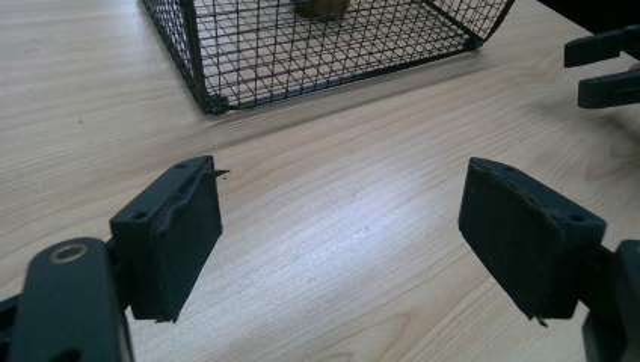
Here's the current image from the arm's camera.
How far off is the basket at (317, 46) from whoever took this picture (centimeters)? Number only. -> 31.6
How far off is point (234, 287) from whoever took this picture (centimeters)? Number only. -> 17.0
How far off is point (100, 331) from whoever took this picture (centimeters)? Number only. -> 4.8
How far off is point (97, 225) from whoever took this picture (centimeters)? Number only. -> 17.7
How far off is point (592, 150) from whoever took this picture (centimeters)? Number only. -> 29.4
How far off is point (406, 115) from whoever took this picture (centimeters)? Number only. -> 27.8
